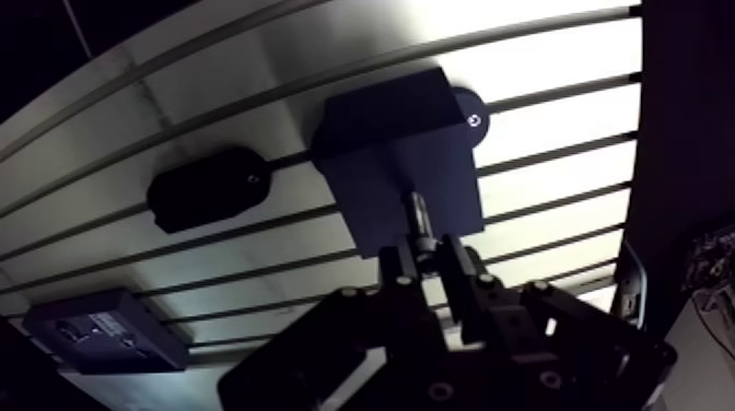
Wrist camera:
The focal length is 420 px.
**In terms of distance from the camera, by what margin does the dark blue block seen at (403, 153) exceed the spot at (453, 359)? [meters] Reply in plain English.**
Seen from the camera, the dark blue block seen at (403, 153) lies further off than the spot at (453, 359) by about 0.106m.

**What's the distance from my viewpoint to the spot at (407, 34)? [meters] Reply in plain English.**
From the lens, the spot at (407, 34) is about 0.227m away.

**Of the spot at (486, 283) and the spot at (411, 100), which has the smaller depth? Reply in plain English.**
Of the spot at (486, 283) and the spot at (411, 100), the camera is closer to the spot at (486, 283).

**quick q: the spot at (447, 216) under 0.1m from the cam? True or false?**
false

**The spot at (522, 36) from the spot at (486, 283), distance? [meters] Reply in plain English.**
The straight-line distance between the spot at (522, 36) and the spot at (486, 283) is 0.170m.

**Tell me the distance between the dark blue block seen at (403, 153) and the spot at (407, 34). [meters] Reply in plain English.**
Straight-line distance, the dark blue block seen at (403, 153) to the spot at (407, 34): 0.080m.

